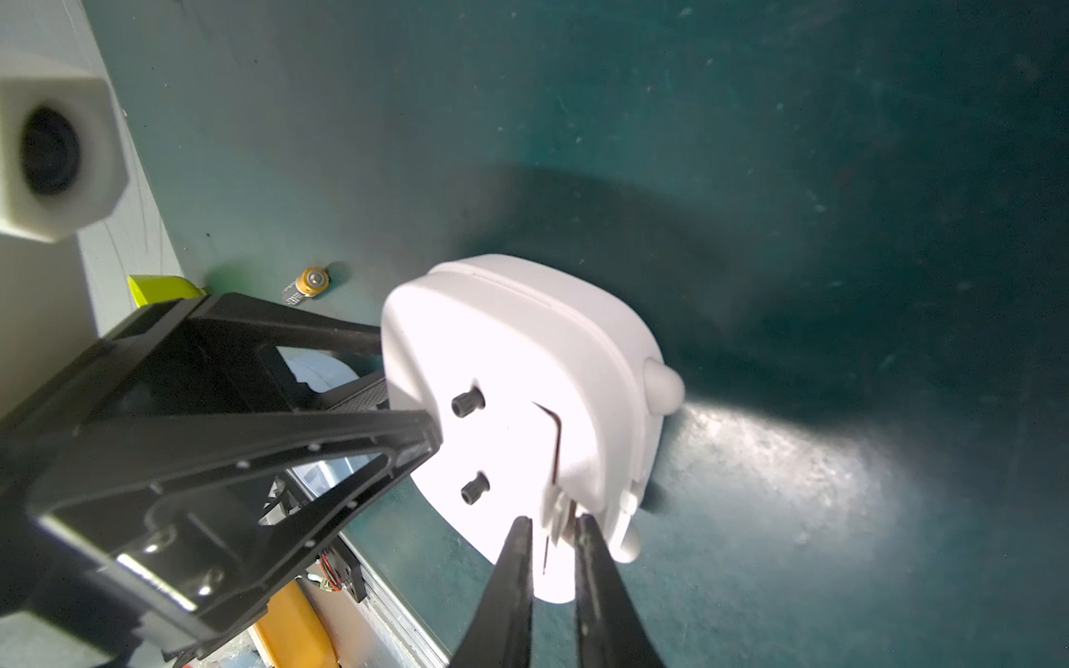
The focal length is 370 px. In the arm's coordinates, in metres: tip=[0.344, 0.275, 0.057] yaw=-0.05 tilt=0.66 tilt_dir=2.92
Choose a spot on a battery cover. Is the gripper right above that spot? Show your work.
Battery cover: at (584, 445)
Going straight down, the gripper lands at: (559, 522)
Gap right in the image ≈ 0.004 m
Gap up in the image ≈ 0.022 m
Image right, in the arm's axes = (cos(yaw), sin(yaw)) = (cos(-0.05), sin(-0.05)) = (0.999, -0.050)
Image up, in the arm's axes = (-sin(yaw), cos(yaw)) = (0.050, 0.999)
Move = gap right · image right + gap up · image up = 0.004 · (0.999, -0.050) + 0.022 · (0.050, 0.999) = (0.005, 0.022) m
New position = tip + move = (0.344, 0.275) + (0.005, 0.022) = (0.349, 0.297) m
Length of the move = √(0.005² + 0.022²) = 0.023 m
Lined up (within 0.02 m)? 0.023 ≥ 0.02, so no
